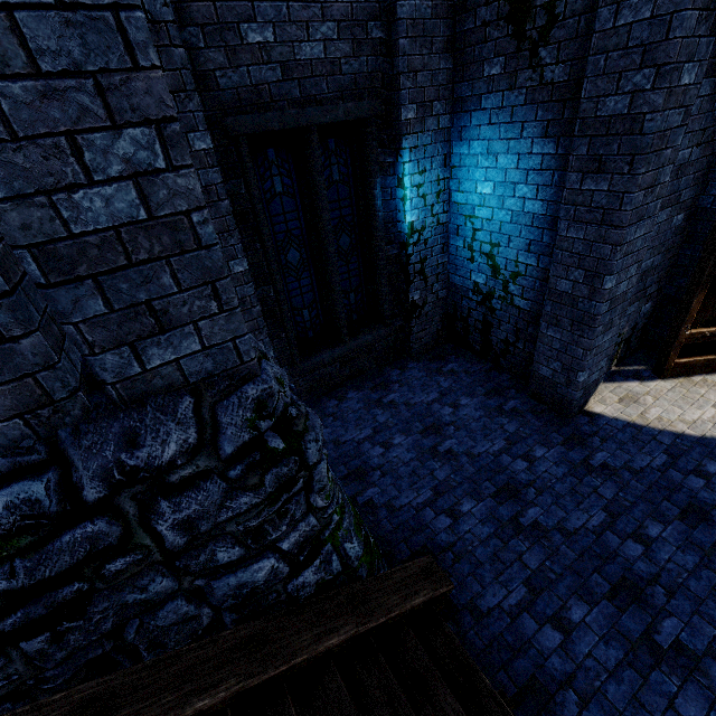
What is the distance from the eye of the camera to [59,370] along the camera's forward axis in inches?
71.2

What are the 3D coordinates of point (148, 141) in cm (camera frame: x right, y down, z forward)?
(-93, -96, 159)

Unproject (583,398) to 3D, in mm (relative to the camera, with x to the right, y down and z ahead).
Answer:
(3626, 657, 5758)

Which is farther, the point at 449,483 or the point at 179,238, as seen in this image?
the point at 449,483

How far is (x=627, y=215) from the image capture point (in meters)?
4.09

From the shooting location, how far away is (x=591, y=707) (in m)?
3.09

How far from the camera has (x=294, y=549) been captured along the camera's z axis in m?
2.77

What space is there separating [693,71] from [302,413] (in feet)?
16.6

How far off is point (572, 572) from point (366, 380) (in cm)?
441

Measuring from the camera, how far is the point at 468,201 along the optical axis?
625 centimetres

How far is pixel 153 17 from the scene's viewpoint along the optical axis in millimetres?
3527

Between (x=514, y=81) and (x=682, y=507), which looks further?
(x=514, y=81)

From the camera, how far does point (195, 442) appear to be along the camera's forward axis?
7.06ft

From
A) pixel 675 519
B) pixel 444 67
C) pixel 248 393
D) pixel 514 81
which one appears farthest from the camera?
pixel 444 67

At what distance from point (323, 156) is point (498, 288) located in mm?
3677

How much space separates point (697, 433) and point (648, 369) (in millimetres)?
1601

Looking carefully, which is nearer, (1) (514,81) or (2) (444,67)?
(1) (514,81)

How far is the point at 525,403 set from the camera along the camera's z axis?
623 cm

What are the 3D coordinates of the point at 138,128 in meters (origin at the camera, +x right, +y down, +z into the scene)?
(-0.96, -1.00, 1.56)

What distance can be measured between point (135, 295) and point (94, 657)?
2.25 m

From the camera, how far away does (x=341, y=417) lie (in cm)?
646

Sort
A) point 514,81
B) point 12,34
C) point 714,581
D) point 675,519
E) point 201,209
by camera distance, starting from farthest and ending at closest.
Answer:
point 514,81, point 675,519, point 714,581, point 201,209, point 12,34

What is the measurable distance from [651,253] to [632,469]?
3.29 m
